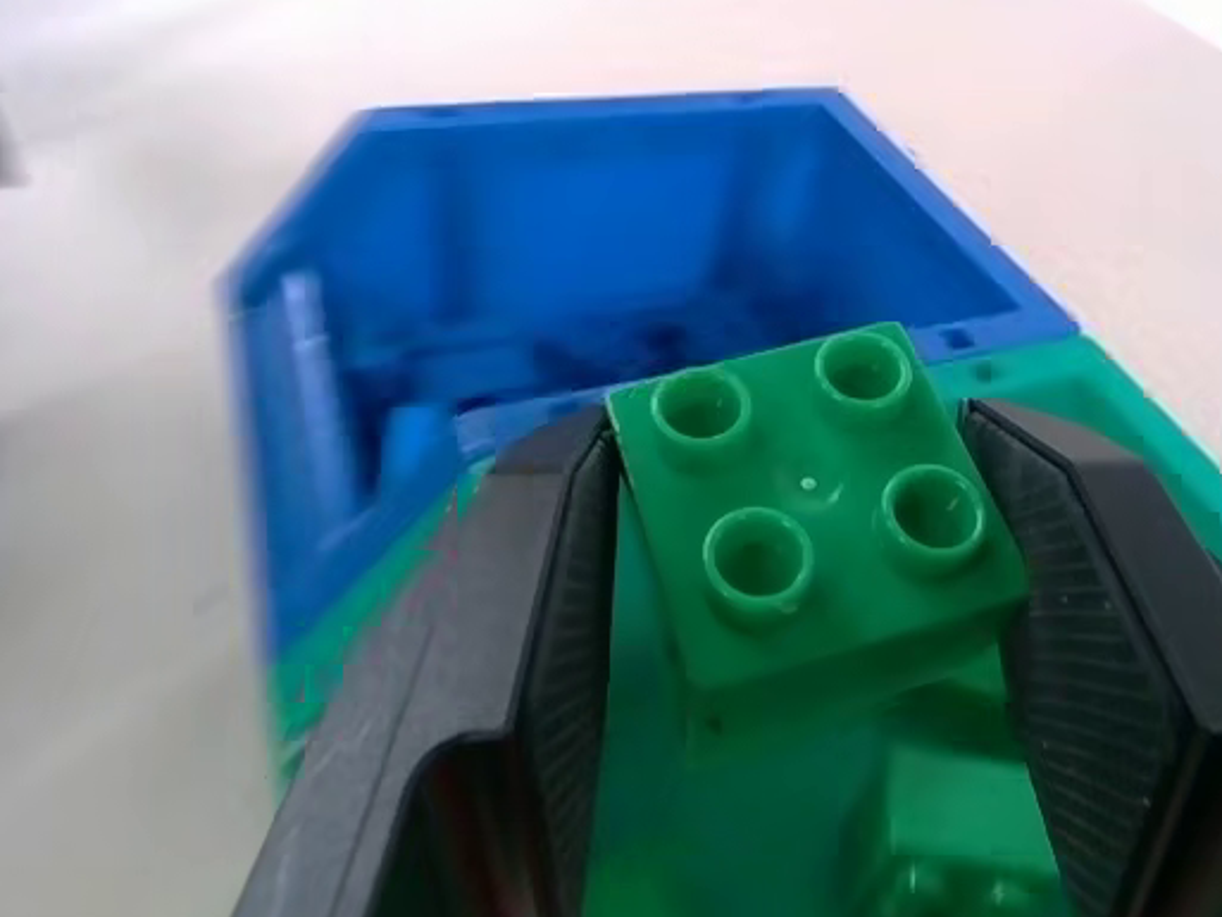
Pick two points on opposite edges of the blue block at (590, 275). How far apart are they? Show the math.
Real size: about 18.0 cm
Edges: (243, 414), (900, 151)
Size in the image = sqrt((900 - 243)^2 + (414 - 151)^2) = 708 px
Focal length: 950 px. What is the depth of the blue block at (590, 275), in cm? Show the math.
Depth = focal length * real size / size in the image = 950 * 18.0 / 708 = 24.2 cm
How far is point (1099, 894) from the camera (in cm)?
6.7
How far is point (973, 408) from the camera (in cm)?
9.2
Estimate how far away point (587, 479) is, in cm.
8.0
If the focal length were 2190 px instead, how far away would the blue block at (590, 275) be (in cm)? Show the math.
Depth = focal length * real size / size in the image = 2190 * 18.0 / 708 = 55.7 cm
